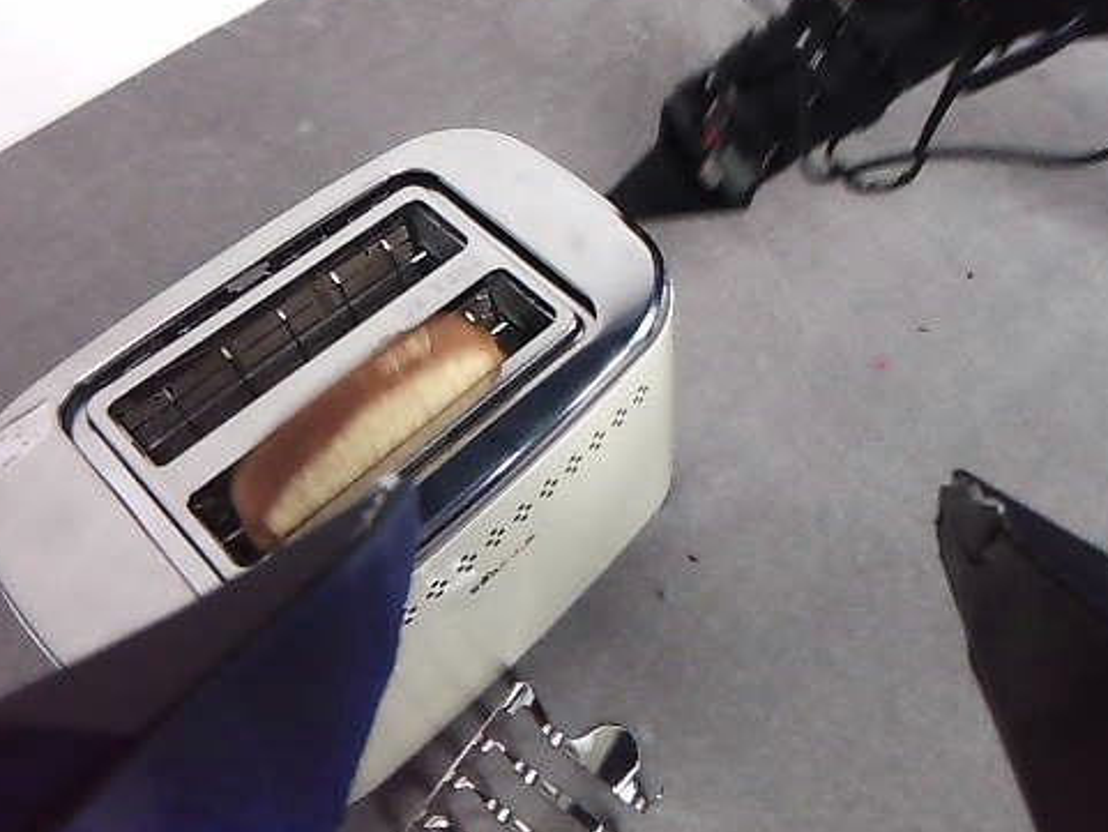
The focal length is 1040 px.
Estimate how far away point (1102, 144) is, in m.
0.71
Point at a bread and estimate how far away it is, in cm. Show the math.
Pixel: (367, 422)
Endpoints: (238, 522), (490, 332)
Span in the image = √((490 − 238)² + (522 − 332)²) = 316 px
True span ≈ 10.3 cm
Depth = focal length × true span ÷ span in the image = 1040 × 10.3 ÷ 316 = 33.9 cm
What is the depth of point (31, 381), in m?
0.59
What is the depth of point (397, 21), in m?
0.79
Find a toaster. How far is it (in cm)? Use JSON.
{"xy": [583, 487], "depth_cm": 42.6}
